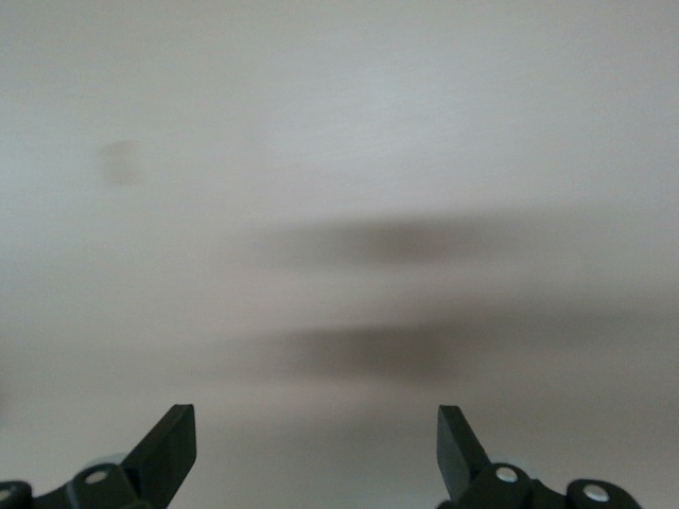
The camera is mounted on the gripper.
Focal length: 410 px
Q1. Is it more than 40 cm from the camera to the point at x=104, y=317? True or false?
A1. false

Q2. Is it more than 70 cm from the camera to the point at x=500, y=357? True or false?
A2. false

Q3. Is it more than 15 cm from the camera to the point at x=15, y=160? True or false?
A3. true

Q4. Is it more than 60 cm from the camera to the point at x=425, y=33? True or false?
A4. false

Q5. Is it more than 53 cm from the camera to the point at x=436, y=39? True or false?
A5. false

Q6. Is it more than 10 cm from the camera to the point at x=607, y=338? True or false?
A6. true

